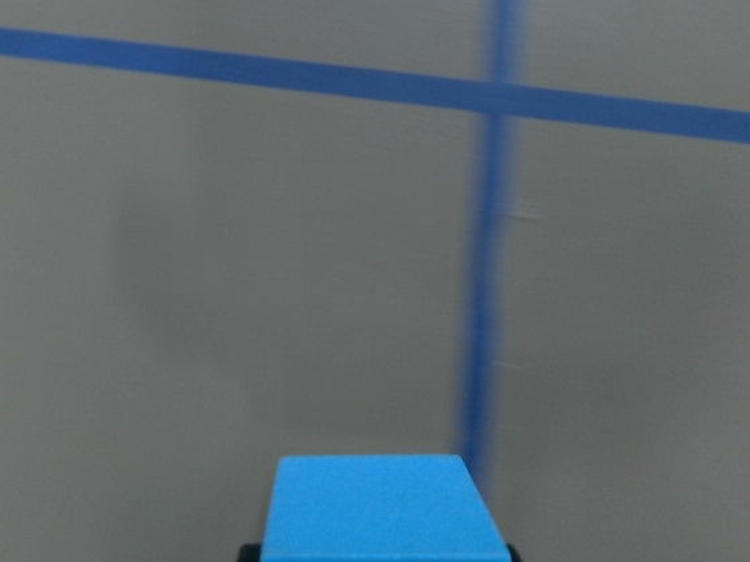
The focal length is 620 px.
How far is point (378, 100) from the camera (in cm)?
22.5
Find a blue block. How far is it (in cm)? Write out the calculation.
Pixel: (390, 507)
Opposite edges: (270, 508), (485, 508)
Size in the image = 485 − 270 = 215 px
Actual size ≈ 4.7 cm
Depth = focal length × actual size ÷ size in the image = 620 × 4.7 ÷ 215 = 13.6 cm
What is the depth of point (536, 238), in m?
0.223
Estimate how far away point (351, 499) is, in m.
0.140
